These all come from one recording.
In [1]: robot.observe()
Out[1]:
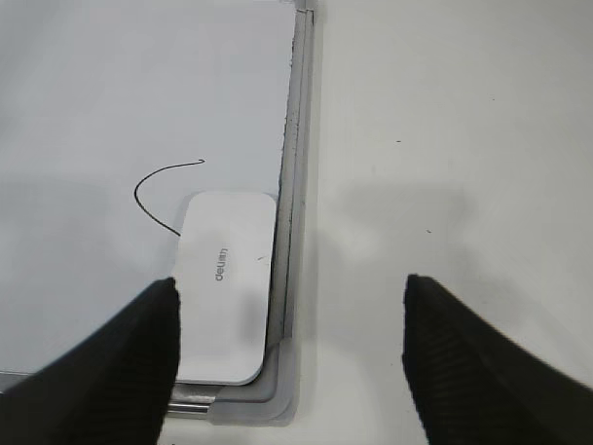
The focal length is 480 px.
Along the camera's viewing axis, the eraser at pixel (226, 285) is 29.1 cm out.
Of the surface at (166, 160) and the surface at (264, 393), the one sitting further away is the surface at (166, 160).
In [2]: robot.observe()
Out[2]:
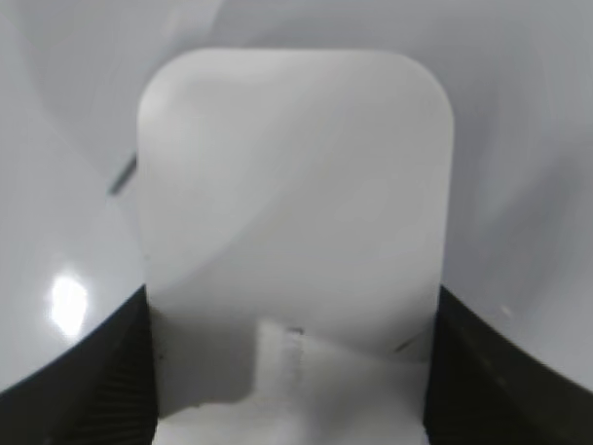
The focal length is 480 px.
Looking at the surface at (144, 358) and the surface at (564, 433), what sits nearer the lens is the surface at (564, 433).
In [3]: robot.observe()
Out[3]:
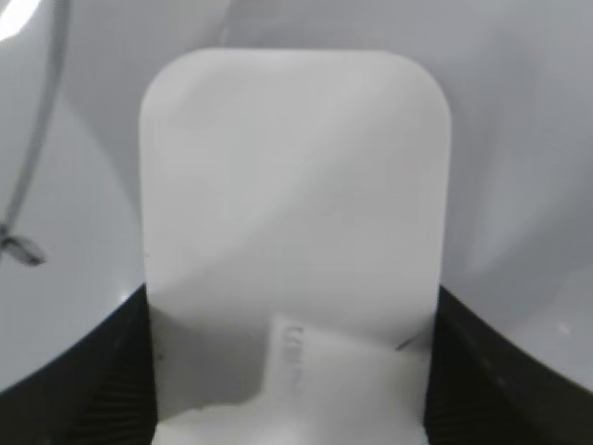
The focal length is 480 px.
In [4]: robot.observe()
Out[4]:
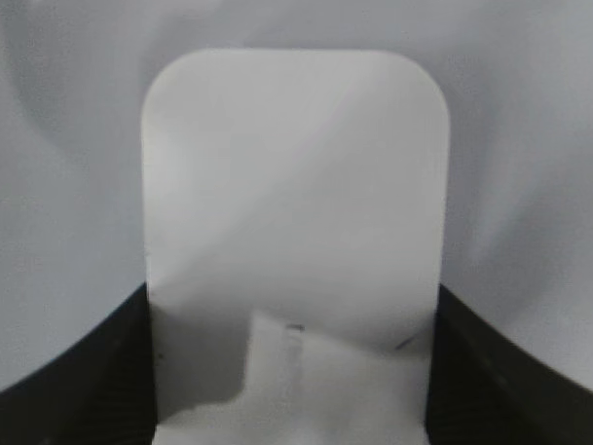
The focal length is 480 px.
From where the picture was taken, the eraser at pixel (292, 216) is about 9.4 cm away.
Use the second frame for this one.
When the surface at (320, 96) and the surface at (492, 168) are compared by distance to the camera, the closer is the surface at (320, 96).
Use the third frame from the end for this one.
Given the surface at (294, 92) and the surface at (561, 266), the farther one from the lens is the surface at (561, 266).
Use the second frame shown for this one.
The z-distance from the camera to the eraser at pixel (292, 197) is 9.2 cm.
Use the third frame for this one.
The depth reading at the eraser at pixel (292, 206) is 9.3 cm.
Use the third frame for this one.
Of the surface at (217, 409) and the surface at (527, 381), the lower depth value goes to the surface at (527, 381).
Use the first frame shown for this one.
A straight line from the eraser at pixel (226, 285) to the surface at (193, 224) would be 5.5 cm long.
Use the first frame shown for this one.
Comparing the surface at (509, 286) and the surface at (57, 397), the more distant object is the surface at (509, 286).
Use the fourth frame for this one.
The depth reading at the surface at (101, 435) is 7.7 cm.
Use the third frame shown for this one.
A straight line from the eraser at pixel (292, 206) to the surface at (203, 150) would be 2.0 cm long.
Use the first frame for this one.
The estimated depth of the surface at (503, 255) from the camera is 35.2 cm.
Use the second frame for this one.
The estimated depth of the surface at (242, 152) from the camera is 9.0 cm.
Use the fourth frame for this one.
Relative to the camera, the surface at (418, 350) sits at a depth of 10.1 cm.
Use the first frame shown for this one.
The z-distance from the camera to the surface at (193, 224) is 32.1 cm.
